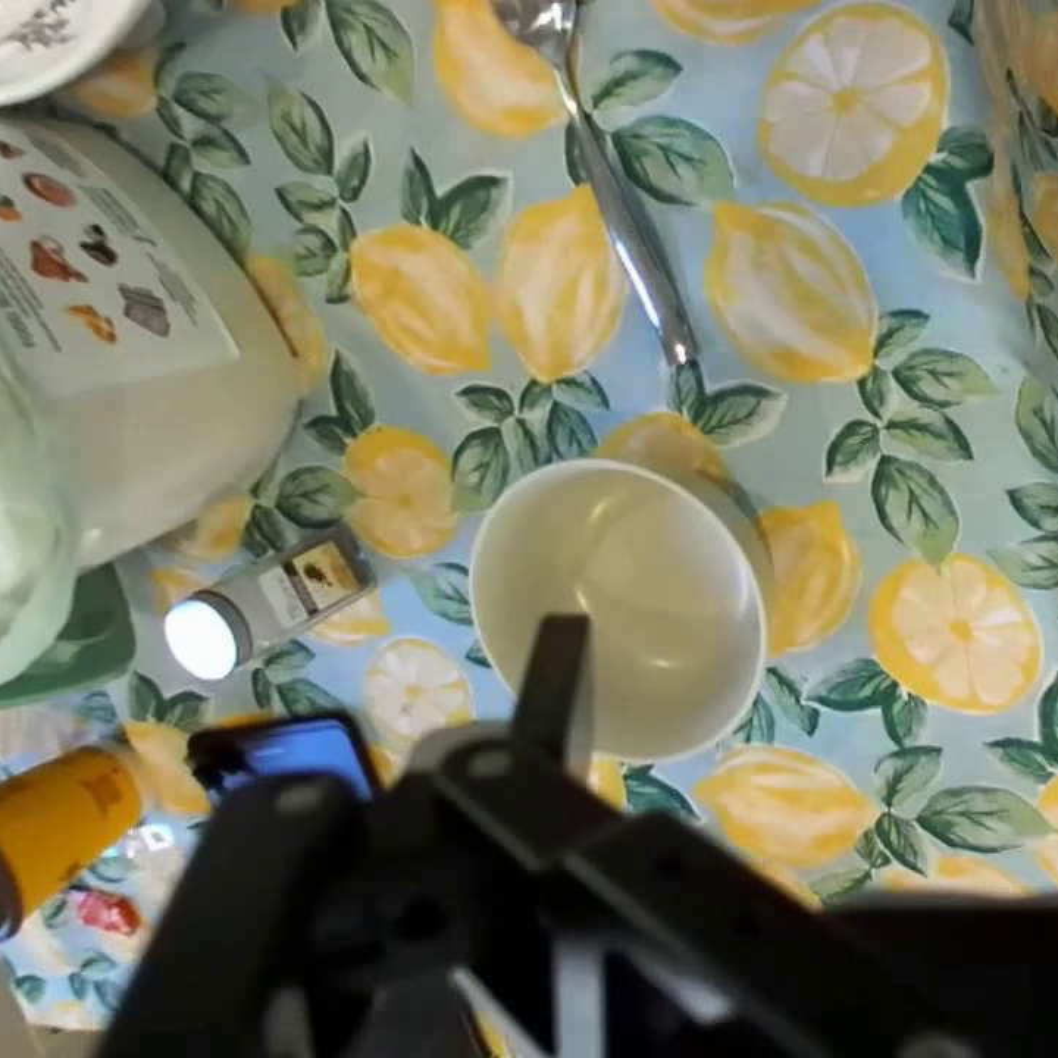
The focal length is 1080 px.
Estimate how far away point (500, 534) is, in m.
0.490
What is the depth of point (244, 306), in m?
0.551
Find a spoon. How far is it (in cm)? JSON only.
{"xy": [622, 221], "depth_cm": 47.7}
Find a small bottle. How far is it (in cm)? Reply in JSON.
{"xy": [285, 594], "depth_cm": 55.0}
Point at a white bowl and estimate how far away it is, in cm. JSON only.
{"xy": [637, 601], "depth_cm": 53.1}
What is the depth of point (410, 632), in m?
0.611
